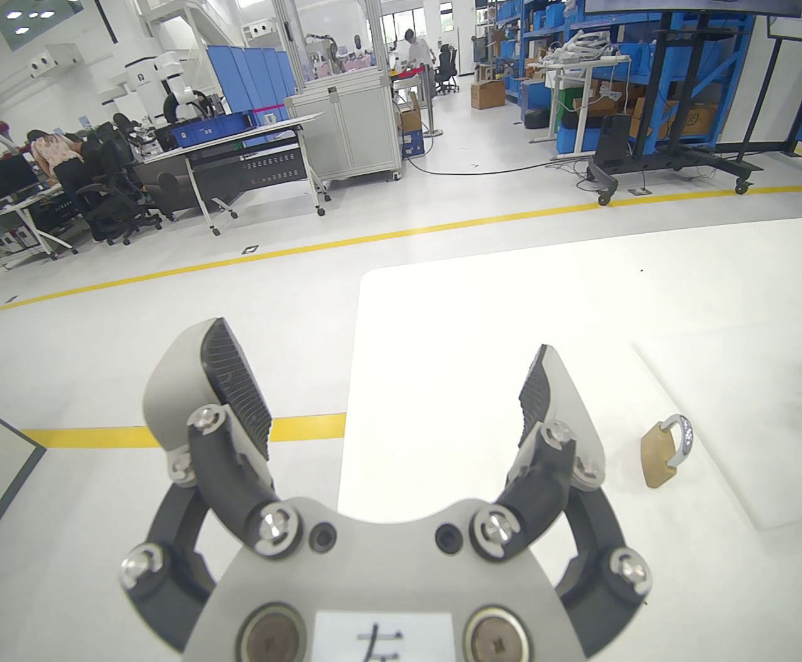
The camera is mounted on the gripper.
After spinning the image half a turn, is the padlock near (666,454) on the right-hand side?
no
Counting pixel columns from the left edge, does the padlock near (666,454) come before the middle column?
no
